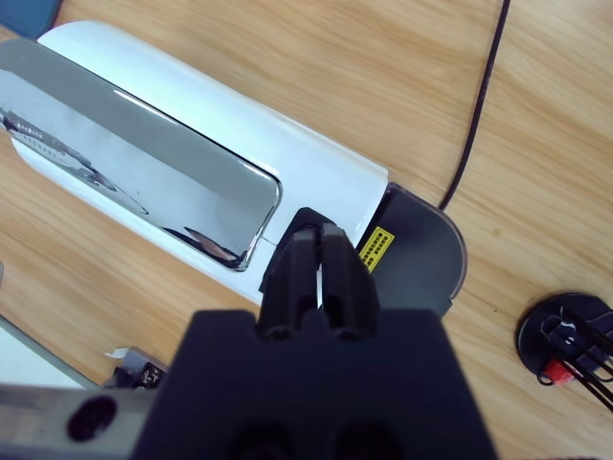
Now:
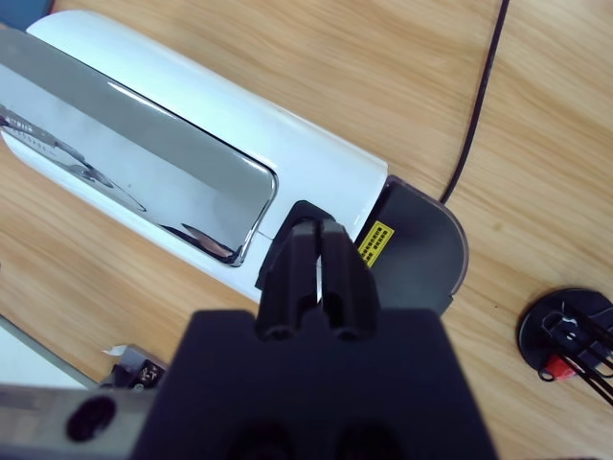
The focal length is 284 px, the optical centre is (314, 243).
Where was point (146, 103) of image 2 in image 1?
[155, 114]
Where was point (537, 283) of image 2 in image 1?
[536, 287]
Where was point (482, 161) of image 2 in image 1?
[481, 167]
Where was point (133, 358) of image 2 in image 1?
[135, 361]
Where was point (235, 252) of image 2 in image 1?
[239, 257]
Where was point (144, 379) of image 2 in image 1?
[145, 381]
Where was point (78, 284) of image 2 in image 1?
[80, 286]
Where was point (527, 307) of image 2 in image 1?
[526, 311]
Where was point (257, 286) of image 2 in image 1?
[260, 289]
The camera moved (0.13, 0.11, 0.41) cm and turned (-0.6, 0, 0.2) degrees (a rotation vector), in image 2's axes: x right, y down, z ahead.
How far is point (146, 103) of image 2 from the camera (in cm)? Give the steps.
Match in image 1: (155, 114)
Lens distortion: small
Corrected for the turn = (155, 114) rotated by (0.6, 0, -0.2) degrees = (154, 111)
Parallax in x = 154 − 146 = 8 px, too small to triangulate
Estimated depth ≈ 11.9 cm
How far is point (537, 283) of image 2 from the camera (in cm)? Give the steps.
Match in image 1: (536, 287)
Lens distortion: small
Corrected for the turn = (536, 287) rotated by (0.6, 0, -0.2) degrees = (536, 283)
Parallax in x = 536 − 537 = -1 px, too small to triangulate
Estimated depth ≈ 31.9 cm
